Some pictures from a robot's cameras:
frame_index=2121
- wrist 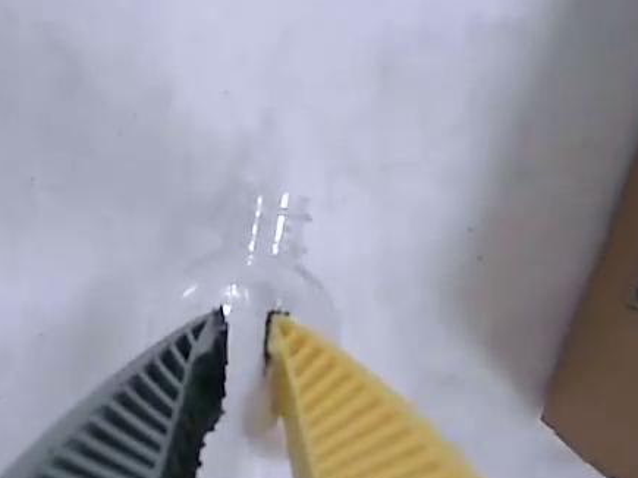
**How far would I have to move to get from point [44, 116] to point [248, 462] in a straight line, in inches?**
3.8

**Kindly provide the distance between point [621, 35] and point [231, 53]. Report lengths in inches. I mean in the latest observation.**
3.7

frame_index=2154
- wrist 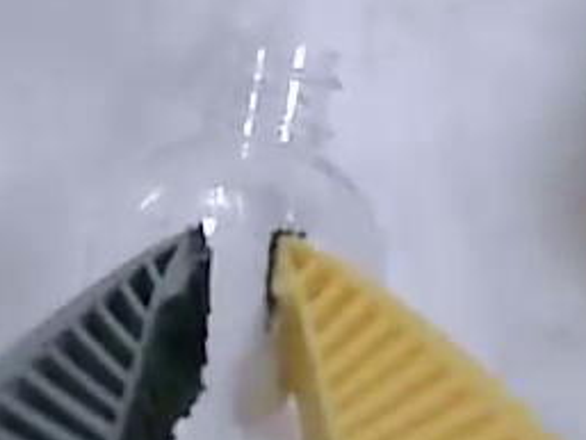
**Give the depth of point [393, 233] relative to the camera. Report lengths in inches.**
6.3

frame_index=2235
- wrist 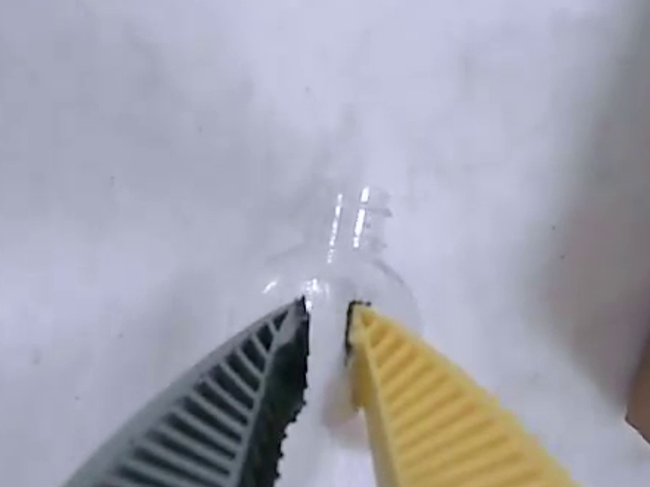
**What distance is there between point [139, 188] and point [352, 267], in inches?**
2.1

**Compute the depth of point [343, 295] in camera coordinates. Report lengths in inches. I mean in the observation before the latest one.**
5.0

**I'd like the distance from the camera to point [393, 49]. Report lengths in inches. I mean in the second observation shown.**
6.1

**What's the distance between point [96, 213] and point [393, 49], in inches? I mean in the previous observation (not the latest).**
2.0

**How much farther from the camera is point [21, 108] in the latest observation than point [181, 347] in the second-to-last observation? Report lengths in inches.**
1.3

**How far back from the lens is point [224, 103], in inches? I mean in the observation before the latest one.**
6.1

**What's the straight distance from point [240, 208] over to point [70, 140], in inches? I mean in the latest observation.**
1.6

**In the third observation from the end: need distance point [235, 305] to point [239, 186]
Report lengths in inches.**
1.1

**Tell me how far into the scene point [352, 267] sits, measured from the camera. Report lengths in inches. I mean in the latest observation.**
6.2

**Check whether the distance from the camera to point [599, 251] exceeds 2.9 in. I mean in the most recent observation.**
yes

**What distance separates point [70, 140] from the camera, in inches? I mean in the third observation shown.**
6.0

